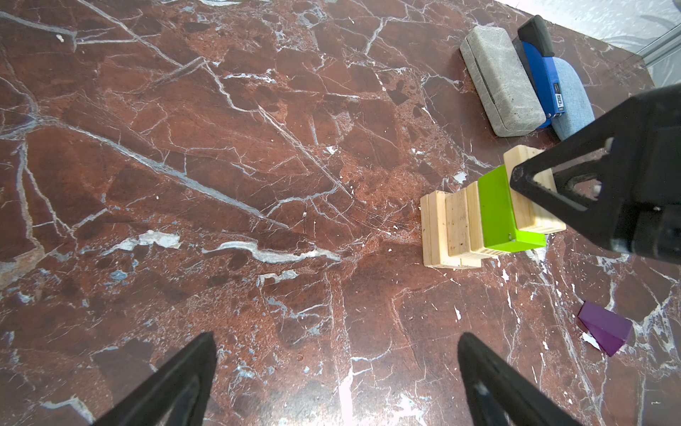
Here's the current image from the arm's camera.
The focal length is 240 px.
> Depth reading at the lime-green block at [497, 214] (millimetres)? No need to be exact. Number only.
193
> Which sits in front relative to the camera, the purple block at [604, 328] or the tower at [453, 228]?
tower
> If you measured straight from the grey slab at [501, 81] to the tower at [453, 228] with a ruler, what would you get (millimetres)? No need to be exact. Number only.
239
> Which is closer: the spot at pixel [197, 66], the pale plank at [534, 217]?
pale plank at [534, 217]
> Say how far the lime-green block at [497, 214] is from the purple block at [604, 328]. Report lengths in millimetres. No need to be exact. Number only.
245
